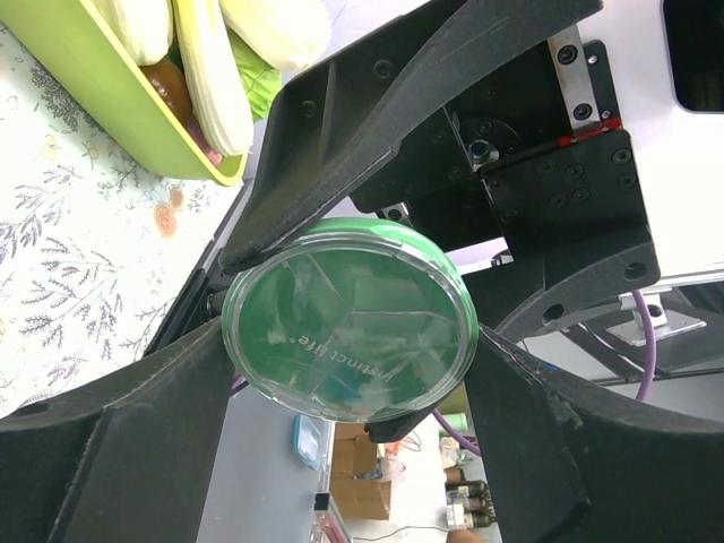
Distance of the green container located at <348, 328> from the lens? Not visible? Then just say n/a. The green container located at <348, 328> sits about 0.123 meters away.
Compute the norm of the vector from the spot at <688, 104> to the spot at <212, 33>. 0.325 meters
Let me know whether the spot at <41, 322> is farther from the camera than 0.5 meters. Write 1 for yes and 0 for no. 0
